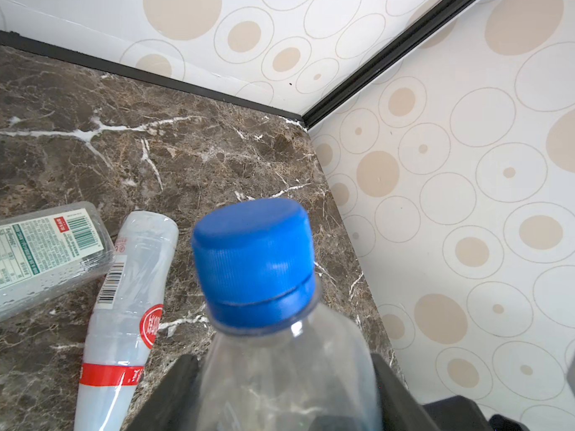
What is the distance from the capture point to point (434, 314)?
25.41 inches

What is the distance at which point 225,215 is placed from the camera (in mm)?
72

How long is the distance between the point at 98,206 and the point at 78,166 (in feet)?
0.151

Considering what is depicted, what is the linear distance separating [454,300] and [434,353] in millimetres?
129

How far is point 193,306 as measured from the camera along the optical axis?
13.15 inches

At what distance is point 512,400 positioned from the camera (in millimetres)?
577

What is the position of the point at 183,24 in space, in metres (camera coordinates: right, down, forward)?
(-0.151, -0.260, 0.396)

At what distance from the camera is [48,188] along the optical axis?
267 millimetres

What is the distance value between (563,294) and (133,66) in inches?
31.66

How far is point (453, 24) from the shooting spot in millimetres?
569

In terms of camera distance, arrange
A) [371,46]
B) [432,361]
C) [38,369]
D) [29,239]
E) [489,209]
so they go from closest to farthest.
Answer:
1. [29,239]
2. [38,369]
3. [489,209]
4. [371,46]
5. [432,361]

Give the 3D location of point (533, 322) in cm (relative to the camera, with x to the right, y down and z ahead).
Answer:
(45.9, 18.7, 54.4)

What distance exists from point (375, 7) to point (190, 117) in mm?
383

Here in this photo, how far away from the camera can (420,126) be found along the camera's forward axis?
623 mm

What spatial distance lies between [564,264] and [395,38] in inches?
20.36

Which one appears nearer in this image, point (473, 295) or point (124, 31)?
point (124, 31)

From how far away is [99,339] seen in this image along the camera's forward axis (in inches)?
8.71

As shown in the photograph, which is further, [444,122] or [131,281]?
[444,122]

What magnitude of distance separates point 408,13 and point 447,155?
277 millimetres

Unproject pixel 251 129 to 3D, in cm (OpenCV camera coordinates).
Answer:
(-7.1, -15.6, 54.1)

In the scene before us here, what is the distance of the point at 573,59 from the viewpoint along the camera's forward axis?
0.476 m

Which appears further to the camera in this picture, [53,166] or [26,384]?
[53,166]

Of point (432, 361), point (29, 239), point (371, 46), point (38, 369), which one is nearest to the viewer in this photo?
point (29, 239)
